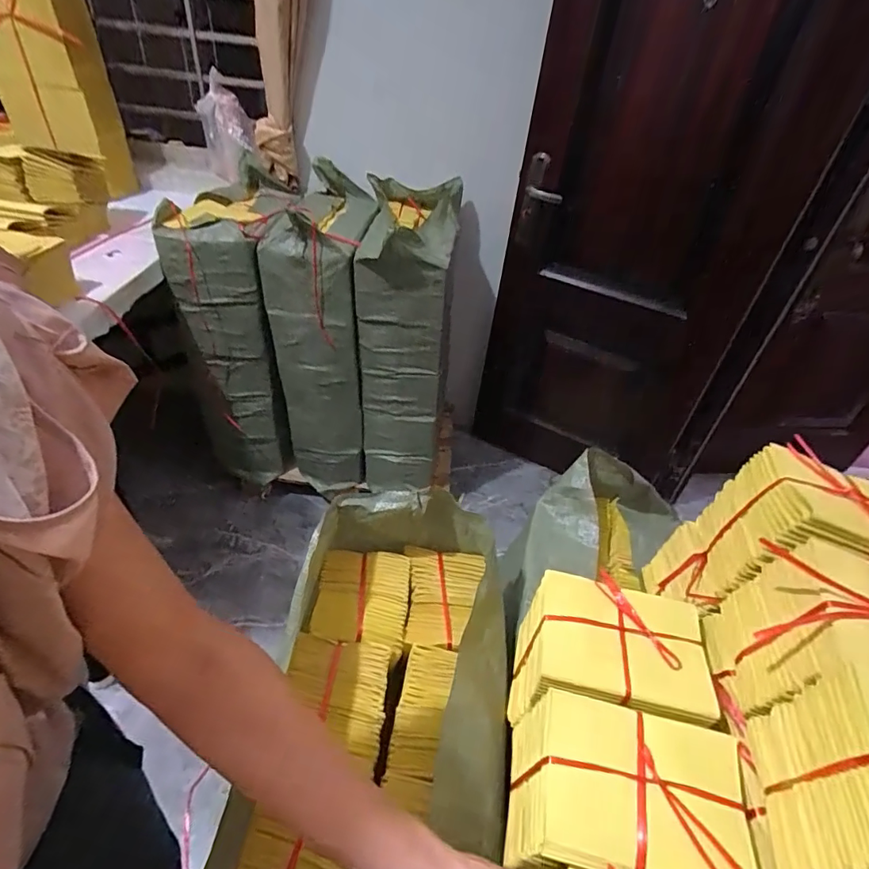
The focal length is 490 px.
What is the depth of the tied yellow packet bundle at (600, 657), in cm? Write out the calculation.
Endpoints: (507, 705), (719, 704)
Real size ≈ 23.0 cm
Apparent size = √((719 - 507)² + (705 - 704)²) = 212 px
Depth = focal length × real size / apparent size = 490 × 23.0 / 212 = 53.2 cm
